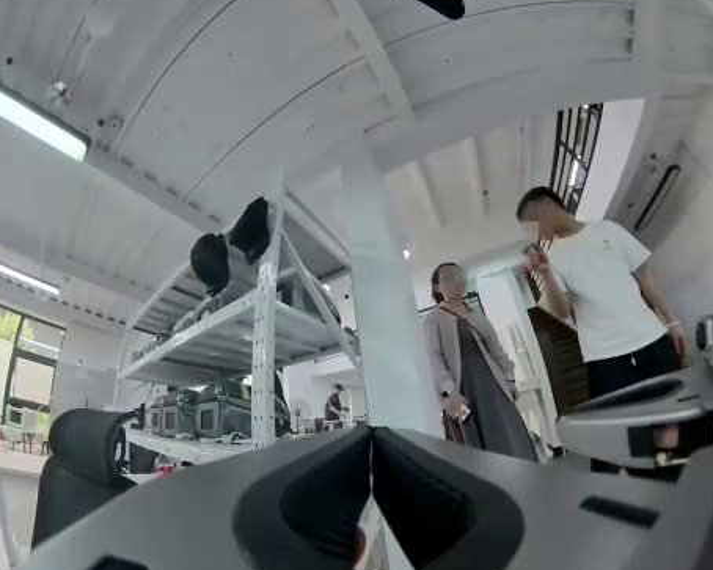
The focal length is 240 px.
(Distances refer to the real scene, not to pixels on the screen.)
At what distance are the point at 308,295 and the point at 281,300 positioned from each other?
101 millimetres

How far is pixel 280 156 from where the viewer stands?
170.2cm

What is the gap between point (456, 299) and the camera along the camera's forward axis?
1.315 m

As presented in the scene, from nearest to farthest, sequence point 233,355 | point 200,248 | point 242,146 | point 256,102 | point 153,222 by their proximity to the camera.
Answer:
point 200,248 → point 233,355 → point 256,102 → point 242,146 → point 153,222

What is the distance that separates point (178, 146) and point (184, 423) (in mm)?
1842

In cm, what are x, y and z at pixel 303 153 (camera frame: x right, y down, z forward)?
(-40.5, -102.0, 171.0)

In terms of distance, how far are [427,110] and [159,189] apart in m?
2.189

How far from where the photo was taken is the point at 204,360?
3.655ft

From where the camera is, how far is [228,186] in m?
1.831

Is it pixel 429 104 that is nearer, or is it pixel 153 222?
pixel 429 104

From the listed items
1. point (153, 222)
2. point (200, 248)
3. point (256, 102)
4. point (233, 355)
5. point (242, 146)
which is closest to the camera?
point (200, 248)

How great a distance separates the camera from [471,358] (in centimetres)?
110.1

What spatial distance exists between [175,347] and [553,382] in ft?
10.469

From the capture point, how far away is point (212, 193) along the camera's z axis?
1.857 meters

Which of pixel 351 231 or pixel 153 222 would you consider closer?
pixel 351 231

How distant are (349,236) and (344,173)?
53.9 centimetres

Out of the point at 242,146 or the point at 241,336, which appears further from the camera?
the point at 242,146

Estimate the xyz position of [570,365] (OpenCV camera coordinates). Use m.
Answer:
(3.237, 1.133, 2.656)

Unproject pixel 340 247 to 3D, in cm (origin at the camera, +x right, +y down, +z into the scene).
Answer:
(-8.3, -19.1, 119.2)

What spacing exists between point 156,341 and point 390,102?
213.4 cm

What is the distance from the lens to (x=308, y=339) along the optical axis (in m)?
1.004

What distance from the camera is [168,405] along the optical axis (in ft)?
3.073

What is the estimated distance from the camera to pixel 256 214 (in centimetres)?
70.3
